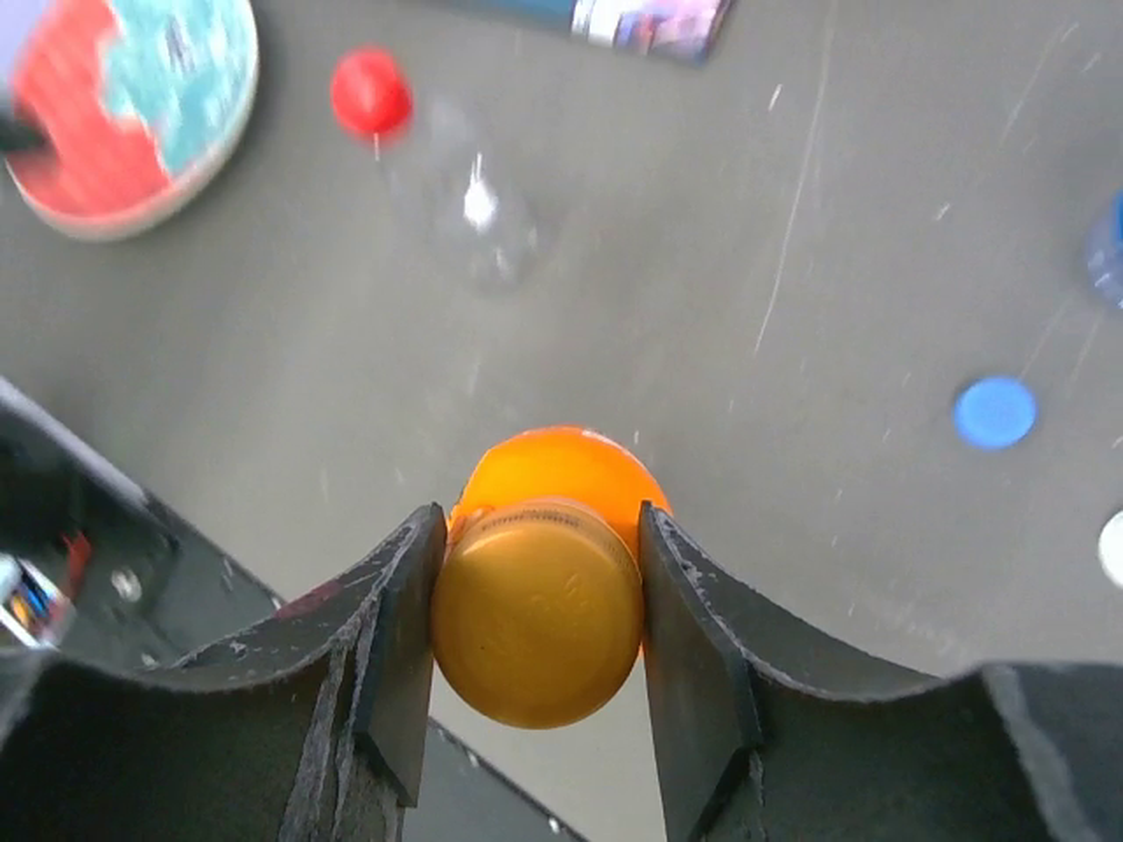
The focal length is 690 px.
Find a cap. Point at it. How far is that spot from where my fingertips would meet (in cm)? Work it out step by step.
Where the fingertips would meet: at (544, 520), depth ≈ 14.9 cm
Cap: at (372, 104), depth ≈ 26.5 cm
Forward = object depth - fingertip depth = 26.5 - 14.9 = 11.6 cm
Right of the fingertips ≈ -6.9 cm
Down from the fingertips ≈ -14.5 cm
Straight-line distance = √(forward² + right² + down²) = √(11.6² + (-6.9)² + (-14.5)²) = 19.8 cm
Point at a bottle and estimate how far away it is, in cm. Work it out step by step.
Position in the image: (453, 193)
Edge pixels: (391, 195), (481, 137)
Apparent size = √((481 - 391)² + (195 - 137)²) = 107 px
Real size ≈ 4.9 cm
Distance = focal length × real size / apparent size = 690 × 4.9 / 107 = 31.6 cm
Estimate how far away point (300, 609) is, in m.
0.09
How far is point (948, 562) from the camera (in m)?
0.33
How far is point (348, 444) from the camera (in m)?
0.42
